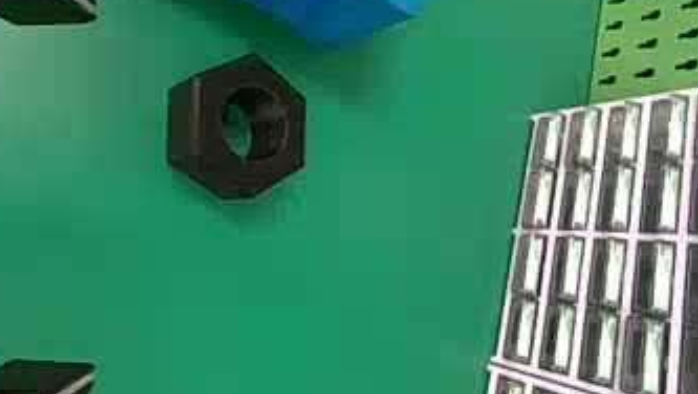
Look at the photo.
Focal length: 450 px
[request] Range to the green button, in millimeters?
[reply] Can't see any green button
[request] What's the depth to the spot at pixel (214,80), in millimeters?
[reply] 275
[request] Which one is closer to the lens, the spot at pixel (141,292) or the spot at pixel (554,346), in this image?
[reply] spot at pixel (141,292)
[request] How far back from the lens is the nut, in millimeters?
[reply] 272
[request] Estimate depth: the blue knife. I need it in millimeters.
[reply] Not in frame
